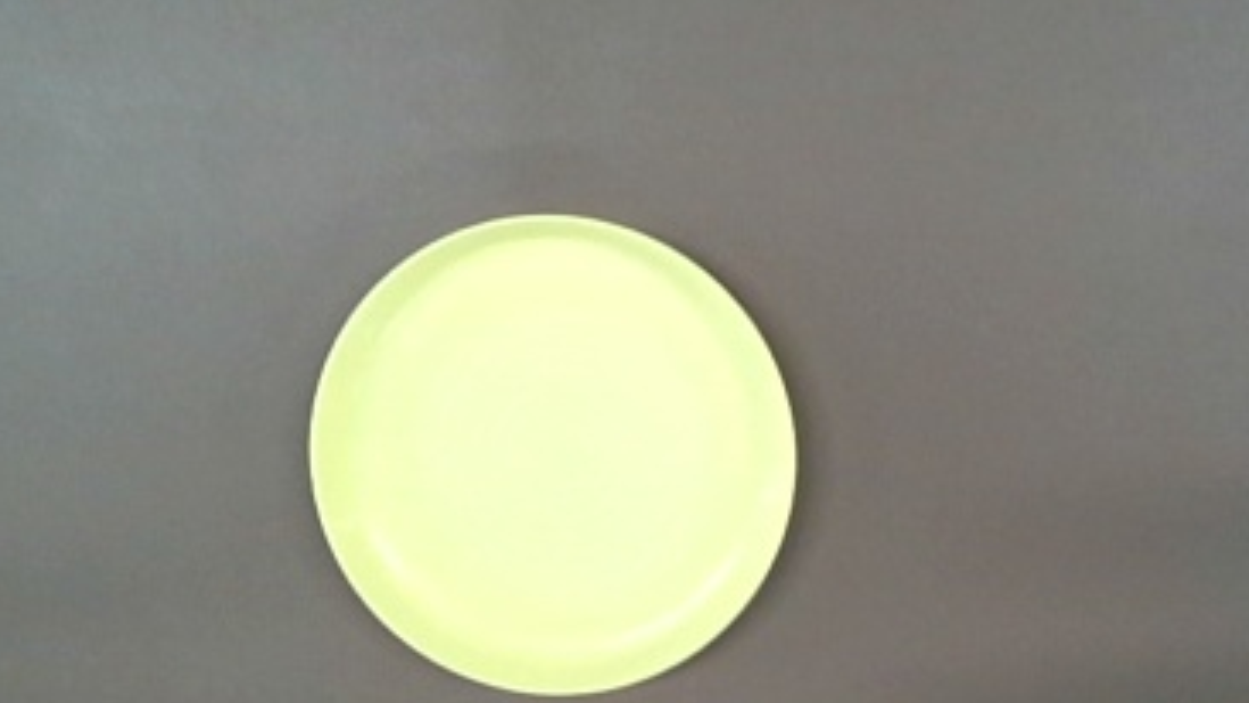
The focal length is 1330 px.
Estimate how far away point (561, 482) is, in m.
0.519
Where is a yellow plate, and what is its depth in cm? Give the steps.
Position in the image: (551, 411)
Edges: (312, 453), (793, 453)
Size in the image = 793 − 312 = 481 px
True size ≈ 18.6 cm
Depth = focal length × true size ÷ size in the image = 1330 × 18.6 ÷ 481 = 51.4 cm
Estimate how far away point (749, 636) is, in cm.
53.4
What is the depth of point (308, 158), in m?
0.503
